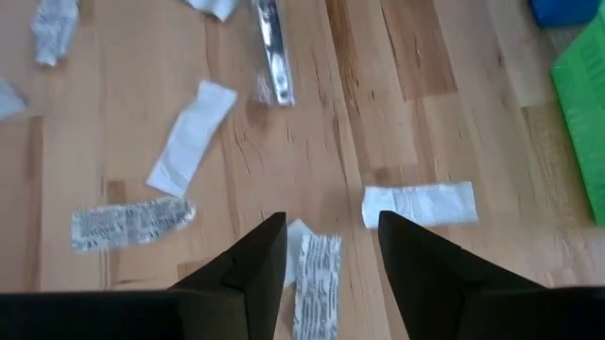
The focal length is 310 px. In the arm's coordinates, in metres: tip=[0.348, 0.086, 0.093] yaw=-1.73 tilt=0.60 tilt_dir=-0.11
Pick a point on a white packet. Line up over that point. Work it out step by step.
White packet: pixel (422, 204)
Where the gripper would land: (329, 232)
Gap right in the picture ≈ 0.065 m
Gap up in the picture ≈ 0.019 m
Picture right, in the arm's axes = (cos(yaw), sin(yaw)) = (cos(-1.73), sin(-1.73)) = (-0.159, -0.987)
Picture up, in the arm's axes = (-sin(yaw), cos(yaw)) = (0.987, -0.159)
Move = gap right × picture right + gap up × picture up = 0.065 × (-0.159, -0.987) + 0.019 × (0.987, -0.159) = (0.008, -0.067) m
Goal = tip + move = (0.348, 0.086) + (0.008, -0.067) = (0.356, 0.019) m
Distance to move = √(0.008² + (-0.067)²) = 0.067 m
Lined up already (within 0.02 m)? 0.067 ≥ 0.02, so no
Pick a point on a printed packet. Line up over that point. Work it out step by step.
Printed packet: pixel (317, 277)
Where the gripper would land: (329, 232)
Gap right in the picture ≈ -0.008 m
Gap up in the picture ≈ -0.030 m
Picture right, in the arm's axes = (cos(yaw), sin(yaw)) = (cos(-1.73), sin(-1.73)) = (-0.159, -0.987)
Picture up, in the arm's axes = (-sin(yaw), cos(yaw)) = (0.987, -0.159)
Move = gap right × picture right + gap up × picture up = -0.008 × (-0.159, -0.987) + (-0.030) × (0.987, -0.159) = (-0.028, 0.013) m
Goal = tip + move = (0.348, 0.086) + (-0.028, 0.013) = (0.320, 0.099) m
Distance to move = √((-0.028)² + 0.013²) = 0.031 m
Lined up already (within 0.02 m)? 0.031 ≥ 0.02, so no
